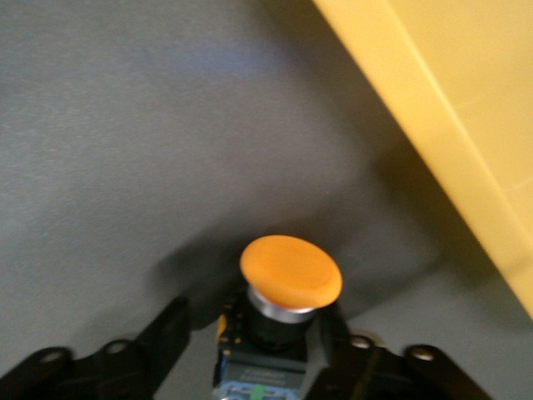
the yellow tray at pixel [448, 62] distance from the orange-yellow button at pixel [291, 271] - 9.5 centimeters
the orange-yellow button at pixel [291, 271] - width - 3.6 centimeters
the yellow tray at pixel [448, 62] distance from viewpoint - 11.7 centimeters
